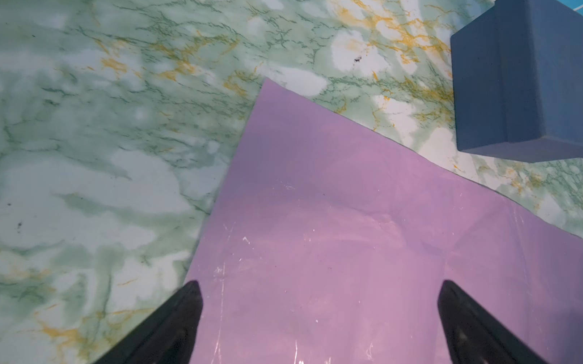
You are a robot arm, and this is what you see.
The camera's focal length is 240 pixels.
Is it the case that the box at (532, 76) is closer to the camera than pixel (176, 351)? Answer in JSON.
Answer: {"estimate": false}
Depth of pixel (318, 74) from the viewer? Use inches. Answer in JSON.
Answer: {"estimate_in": 7.7}
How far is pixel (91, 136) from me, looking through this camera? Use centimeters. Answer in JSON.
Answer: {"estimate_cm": 15.5}
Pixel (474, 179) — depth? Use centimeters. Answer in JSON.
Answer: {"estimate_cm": 23.7}
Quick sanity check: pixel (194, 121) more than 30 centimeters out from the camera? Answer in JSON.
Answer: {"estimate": false}
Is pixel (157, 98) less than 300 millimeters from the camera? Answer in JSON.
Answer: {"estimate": true}
